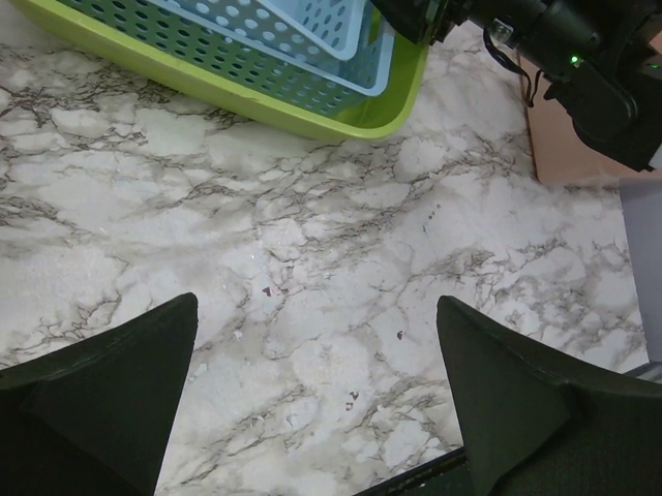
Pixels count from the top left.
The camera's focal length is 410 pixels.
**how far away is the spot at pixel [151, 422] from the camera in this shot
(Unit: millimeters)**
Estimated at 112 mm.

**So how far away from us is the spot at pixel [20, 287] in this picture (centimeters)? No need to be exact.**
That's 29 cm.

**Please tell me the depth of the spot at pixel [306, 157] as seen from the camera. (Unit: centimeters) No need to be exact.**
It's about 40 cm away.

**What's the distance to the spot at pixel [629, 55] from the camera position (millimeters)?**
272 mm, roughly.

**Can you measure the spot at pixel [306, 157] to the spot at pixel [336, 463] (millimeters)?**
Roughly 299 mm in a straight line.

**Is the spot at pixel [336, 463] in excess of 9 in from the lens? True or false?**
true

